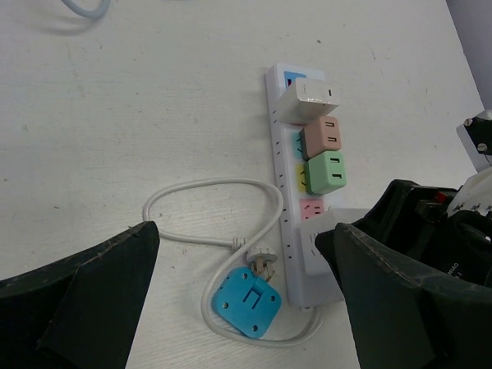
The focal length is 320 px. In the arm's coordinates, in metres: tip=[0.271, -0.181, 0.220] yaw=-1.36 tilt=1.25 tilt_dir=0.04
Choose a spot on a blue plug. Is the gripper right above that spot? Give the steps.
Blue plug: at (245, 301)
Where the gripper would land: (162, 268)
Error right in the picture ≈ 0.083 m
Error up in the picture ≈ -0.032 m
Picture right, in the arm's axes = (cos(yaw), sin(yaw)) = (cos(-1.36), sin(-1.36)) = (0.209, -0.978)
Picture up, in the arm's axes = (-sin(yaw), cos(yaw)) = (0.978, 0.209)
Move = error right × picture right + error up × picture up = 0.083 × (0.209, -0.978) + (-0.032) × (0.978, 0.209) = (-0.014, -0.088) m
Target = tip + move = (0.271, -0.181) + (-0.014, -0.088) = (0.257, -0.269) m
Distance to move = √((-0.014)² + (-0.088)²) = 0.089 m
Lined up (within 0.02 m)? 0.089 ≥ 0.02, so no
